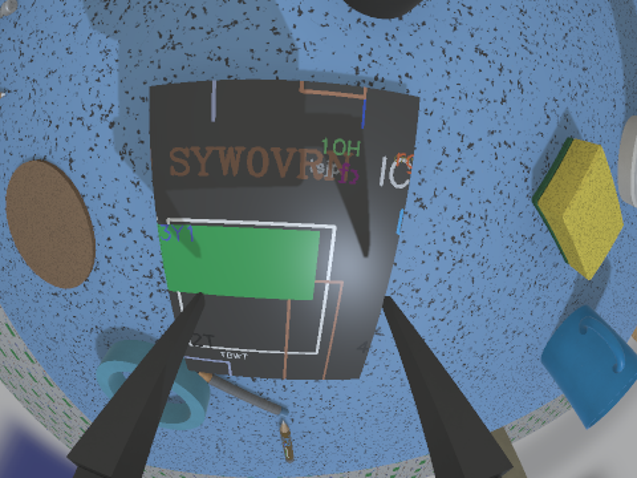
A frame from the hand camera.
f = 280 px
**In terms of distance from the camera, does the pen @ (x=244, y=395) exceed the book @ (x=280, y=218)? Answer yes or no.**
yes

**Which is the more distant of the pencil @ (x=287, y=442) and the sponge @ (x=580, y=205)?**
the pencil

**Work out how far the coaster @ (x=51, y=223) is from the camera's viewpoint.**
~0.127 m

